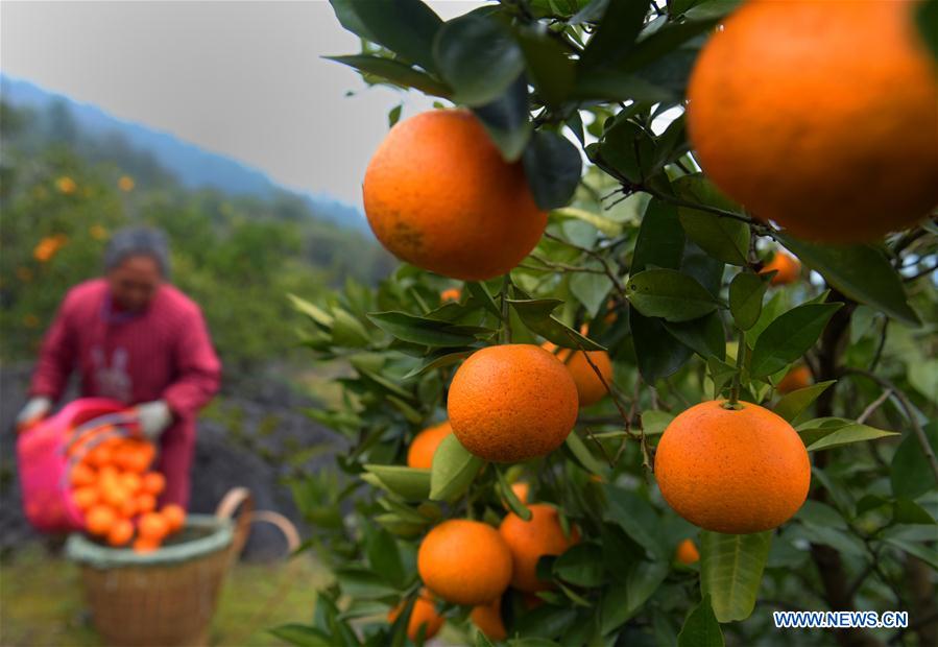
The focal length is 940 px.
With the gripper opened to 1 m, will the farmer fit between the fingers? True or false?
True.

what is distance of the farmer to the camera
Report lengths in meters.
It's roughly 3.17 m from the lens.

